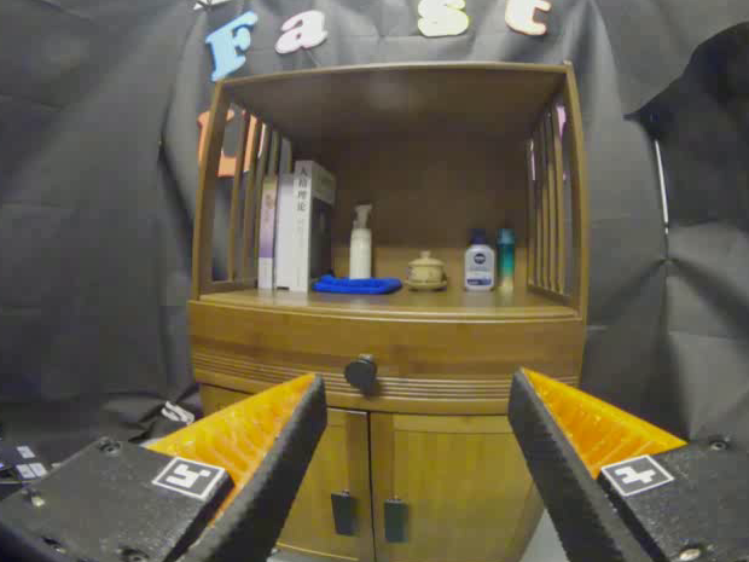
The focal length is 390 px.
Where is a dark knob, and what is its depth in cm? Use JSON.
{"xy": [363, 368], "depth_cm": 41.7}
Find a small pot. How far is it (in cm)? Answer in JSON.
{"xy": [427, 268], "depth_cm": 74.2}
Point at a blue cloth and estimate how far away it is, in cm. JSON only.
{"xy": [336, 287], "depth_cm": 67.9}
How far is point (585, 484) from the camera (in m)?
0.07
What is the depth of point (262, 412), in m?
0.11
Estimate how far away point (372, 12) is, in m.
1.26
